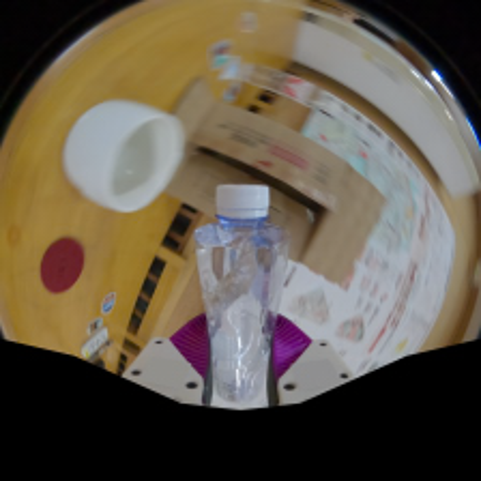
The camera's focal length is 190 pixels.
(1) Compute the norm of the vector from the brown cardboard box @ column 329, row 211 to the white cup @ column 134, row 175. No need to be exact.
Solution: approx. 31cm
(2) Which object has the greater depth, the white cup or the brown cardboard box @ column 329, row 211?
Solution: the brown cardboard box
